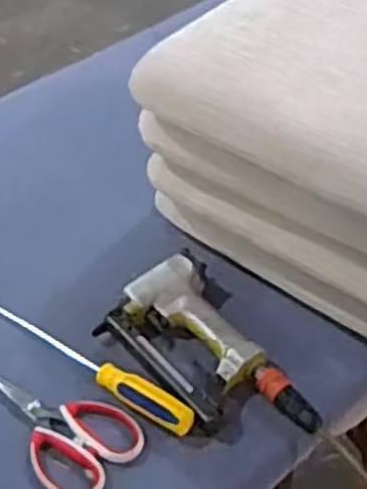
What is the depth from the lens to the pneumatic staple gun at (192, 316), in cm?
78.3
